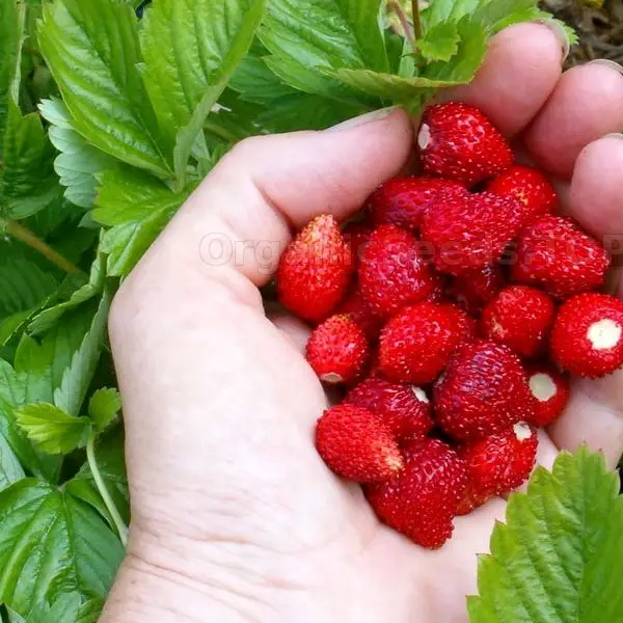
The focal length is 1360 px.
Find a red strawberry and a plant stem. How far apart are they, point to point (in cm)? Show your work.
Red strawberry: at (422, 493), depth: about 28.3 cm
Plant stem: at (105, 491), depth: about 29.1 cm
Offset in the image plane: about 6.8 cm
Depth offset = 29.1 - 28.3 = 0.8 cm
Straight-line distance = sqrt(offset in the image plane^2 + depth offset^2) = sqrt(6.8^2 + 0.8^2) = 6.8 cm
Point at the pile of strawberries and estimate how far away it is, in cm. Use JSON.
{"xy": [451, 326], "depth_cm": 29.9}
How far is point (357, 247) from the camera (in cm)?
31.1
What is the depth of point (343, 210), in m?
0.31
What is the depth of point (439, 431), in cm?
30.6
